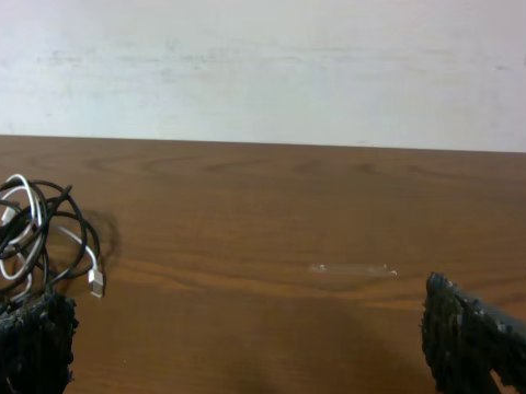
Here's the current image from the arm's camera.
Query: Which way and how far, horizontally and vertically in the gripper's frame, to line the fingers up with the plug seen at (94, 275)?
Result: 13.6 cm left, 13.4 cm down
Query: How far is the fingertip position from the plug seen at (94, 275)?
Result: Approx. 27.5 cm
